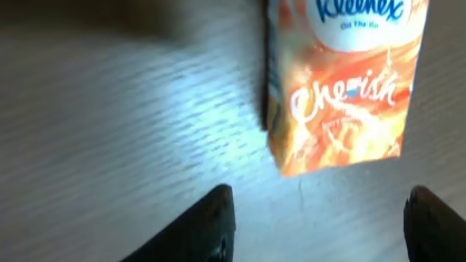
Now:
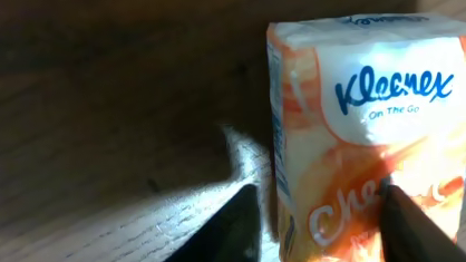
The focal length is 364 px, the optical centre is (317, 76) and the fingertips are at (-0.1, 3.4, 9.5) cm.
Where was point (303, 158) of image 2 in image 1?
[290, 52]
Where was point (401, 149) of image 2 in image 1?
[365, 59]
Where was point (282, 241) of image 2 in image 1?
[270, 127]
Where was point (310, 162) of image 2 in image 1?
[295, 55]
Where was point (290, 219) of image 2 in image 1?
[277, 106]
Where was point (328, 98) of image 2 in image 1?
[311, 8]
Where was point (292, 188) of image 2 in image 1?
[279, 78]
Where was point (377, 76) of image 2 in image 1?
out of view
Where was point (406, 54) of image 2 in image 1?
out of view
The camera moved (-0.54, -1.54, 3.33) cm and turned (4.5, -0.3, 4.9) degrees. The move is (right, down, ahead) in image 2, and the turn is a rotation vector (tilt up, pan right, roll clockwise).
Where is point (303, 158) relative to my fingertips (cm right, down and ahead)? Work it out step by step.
In image 1: (290, 52)
Lens distortion: small
Without the rotation = (290, 52) rotated by (-4.5, 0.3, -4.9) degrees = (291, 83)
Disparity in y = 83 − 158 = -75 px
Pixels from centre = 83 − 76 = 7 px
Depth = (focal length × move down − pixels from centre × move ahead) ÷ disparity = (364 × (-1.54) − 7 × 3.33) ÷ (-75) = (-560.56 − 23.31) ÷ (-75) = -583.87 ÷ (-75) = 7.8 cm
Right of the camera = (x − centre x) × depth ÷ focal length = (303 − 317) × 7.8 ÷ 364 = -0.3 cm
Down from the camera = (y − centre y) × depth ÷ focal length = (158 − 76) × 7.8 ÷ 364 = 1.8 cm
Offset = (right, down, depth) − fingertips = (-0.3, 1.8, 7.8) − (-0.1, 3.4, 9.5) = (-0.2, -1.6, -1.7) cm
If I closed now, would that point be between the fingertips? no
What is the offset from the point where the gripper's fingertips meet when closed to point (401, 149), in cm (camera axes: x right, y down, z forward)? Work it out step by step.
In image 1: (365, 59)
Lens distortion: small
Without the rotation = (365, 59) rotated by (-4.5, 0.3, -4.9) degrees = (366, 83)
Disparity in y = 83 − 149 = -66 px
Pixels from centre = 83 − 76 = 7 px
Depth = (focal length × move down − pixels from centre × move ahead) ÷ disparity = (364 × (-1.54) − 7 × 3.33) ÷ (-66) = (-560.56 − 23.31) ÷ (-66) = -583.87 ÷ (-66) = 8.8 cm
Right of the camera = (x − centre x) × depth ÷ focal length = (401 − 317) × 8.8 ÷ 364 = 2.0 cm
Down from the camera = (y − centre y) × depth ÷ focal length = (149 − 76) × 8.8 ÷ 364 = 1.8 cm
Offset = (right, down, depth) − fingertips = (2.0, 1.8, 8.8) − (-0.1, 3.4, 9.5) = (2.1, -1.6, -0.7) cm
If I closed now, would that point be between the fingertips? maybe
